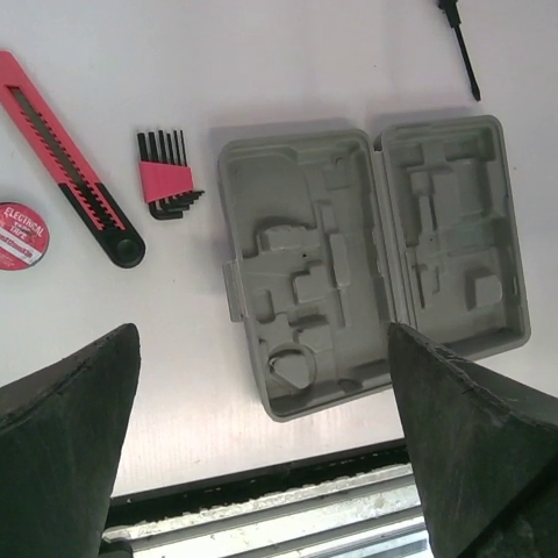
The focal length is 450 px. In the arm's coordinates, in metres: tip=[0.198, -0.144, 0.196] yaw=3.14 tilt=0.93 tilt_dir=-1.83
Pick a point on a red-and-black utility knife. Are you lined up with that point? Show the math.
Red-and-black utility knife: pixel (4, 74)
Where the gripper would land if lowered vertically: (183, 308)
Offset right in the image ~ -0.111 m
Offset up in the image ~ 0.149 m
Image right, in the arm's axes = (cos(yaw), sin(yaw)) = (cos(3.14), sin(3.14)) = (-1.000, 0.002)
Image up, in the arm's axes = (-sin(yaw), cos(yaw)) = (-0.002, -1.000)
Move = offset right * image right + offset up * image up = -0.111 * (-1.000, 0.002) + 0.149 * (-0.002, -1.000) = (0.111, -0.149) m
Goal = tip + move = (0.198, -0.144) + (0.111, -0.149) = (0.309, -0.293) m
Length of the move = sqrt(0.111**2 + (-0.149)**2) = 0.186 m
Lined up (within 0.02 m)? 0.186 >= 0.02, so no
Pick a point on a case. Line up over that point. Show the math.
Case: pixel (360, 235)
Where the gripper would land if lowered vertically: (183, 308)
Offset right in the image ~ 0.139 m
Offset up in the image ~ 0.055 m
Image right, in the arm's axes = (cos(yaw), sin(yaw)) = (cos(3.14), sin(3.14)) = (-1.000, 0.002)
Image up, in the arm's axes = (-sin(yaw), cos(yaw)) = (-0.002, -1.000)
Move = offset right * image right + offset up * image up = 0.139 * (-1.000, 0.002) + 0.055 * (-0.002, -1.000) = (-0.139, -0.055) m
Goal = tip + move = (0.198, -0.144) + (-0.139, -0.055) = (0.059, -0.199) m
Length of the move = sqrt((-0.139)**2 + (-0.055)**2) = 0.149 m
Lined up to begin with (within 0.02 m)? 0.149 >= 0.02, so no
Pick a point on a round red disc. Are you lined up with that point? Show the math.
Round red disc: pixel (8, 231)
Where the gripper would land if lowered vertically: (183, 308)
Offset right in the image ~ -0.109 m
Offset up in the image ~ 0.052 m
Image right, in the arm's axes = (cos(yaw), sin(yaw)) = (cos(3.14), sin(3.14)) = (-1.000, 0.002)
Image up, in the arm's axes = (-sin(yaw), cos(yaw)) = (-0.002, -1.000)
Move = offset right * image right + offset up * image up = -0.109 * (-1.000, 0.002) + 0.052 * (-0.002, -1.000) = (0.109, -0.052) m
Goal = tip + move = (0.198, -0.144) + (0.109, -0.052) = (0.307, -0.196) m
Length of the move = sqrt(0.109**2 + (-0.052)**2) = 0.121 m
Lined up (within 0.02 m)? 0.121 >= 0.02, so no
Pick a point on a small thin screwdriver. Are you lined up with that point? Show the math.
Small thin screwdriver: pixel (456, 20)
Where the gripper would land if lowered vertically: (183, 308)
Offset right in the image ~ 0.234 m
Offset up in the image ~ 0.243 m
Image right, in the arm's axes = (cos(yaw), sin(yaw)) = (cos(3.14), sin(3.14)) = (-1.000, 0.002)
Image up, in the arm's axes = (-sin(yaw), cos(yaw)) = (-0.002, -1.000)
Move = offset right * image right + offset up * image up = 0.234 * (-1.000, 0.002) + 0.243 * (-0.002, -1.000) = (-0.234, -0.243) m
Goal = tip + move = (0.198, -0.144) + (-0.234, -0.243) = (-0.036, -0.387) m
Length of the move = sqrt((-0.234)**2 + (-0.243)**2) = 0.337 m
Lined up (within 0.02 m)? 0.337 >= 0.02, so no
